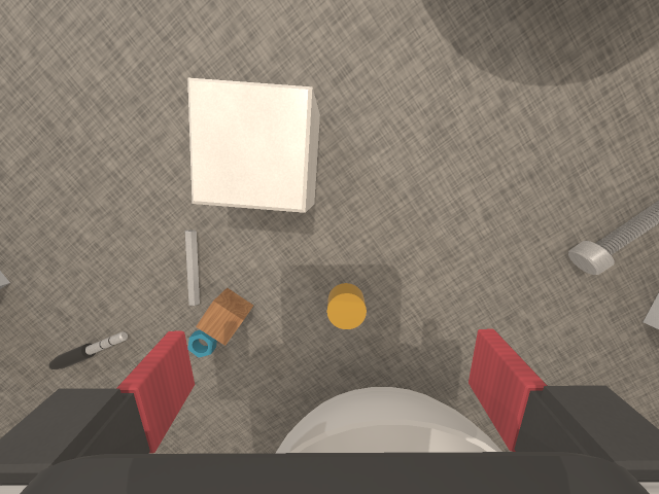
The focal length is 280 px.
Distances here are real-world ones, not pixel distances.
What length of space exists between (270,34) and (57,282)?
211 mm

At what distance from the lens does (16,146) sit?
0.559ft

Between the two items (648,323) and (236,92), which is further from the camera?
(648,323)

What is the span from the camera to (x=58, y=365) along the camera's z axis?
19.3cm

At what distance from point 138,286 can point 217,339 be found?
69 mm

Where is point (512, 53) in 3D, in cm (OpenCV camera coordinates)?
(9.9, -10.5, 15.1)

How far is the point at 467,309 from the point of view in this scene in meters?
0.185

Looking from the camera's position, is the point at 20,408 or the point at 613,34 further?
the point at 20,408

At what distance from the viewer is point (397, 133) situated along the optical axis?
162 mm

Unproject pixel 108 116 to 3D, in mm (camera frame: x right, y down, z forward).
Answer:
(-130, -77, 165)

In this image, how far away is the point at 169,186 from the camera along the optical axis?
0.568 feet

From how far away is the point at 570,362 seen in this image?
0.191m

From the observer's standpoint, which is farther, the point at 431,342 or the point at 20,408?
the point at 20,408

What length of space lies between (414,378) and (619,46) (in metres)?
0.226

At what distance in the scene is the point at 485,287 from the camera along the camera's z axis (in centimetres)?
18.1

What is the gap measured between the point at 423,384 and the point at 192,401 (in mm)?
171

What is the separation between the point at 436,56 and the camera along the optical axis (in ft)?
0.500
